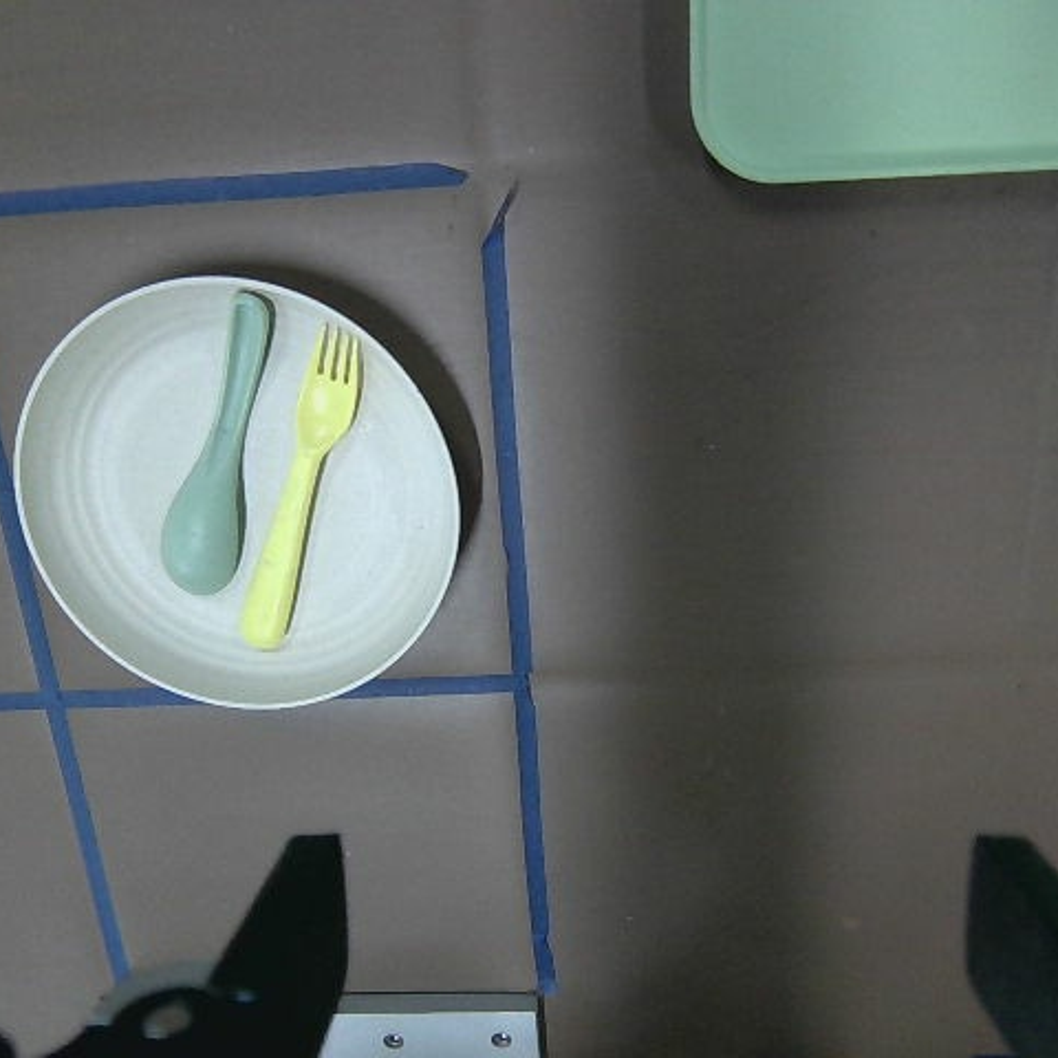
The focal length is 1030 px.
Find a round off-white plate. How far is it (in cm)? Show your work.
Pixel: (120, 406)
Opposite edges: (16, 492), (455, 492)
Span in the image = 455 - 16 = 439 px
Physical span ≈ 20.0 cm
Depth = focal length * physical span / span in the image = 1030 * 20.0 / 439 = 46.9 cm
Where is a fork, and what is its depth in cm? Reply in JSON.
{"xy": [331, 386], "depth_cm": 45.7}
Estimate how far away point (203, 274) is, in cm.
45.5
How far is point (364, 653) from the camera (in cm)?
49.8
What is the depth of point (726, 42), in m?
0.411
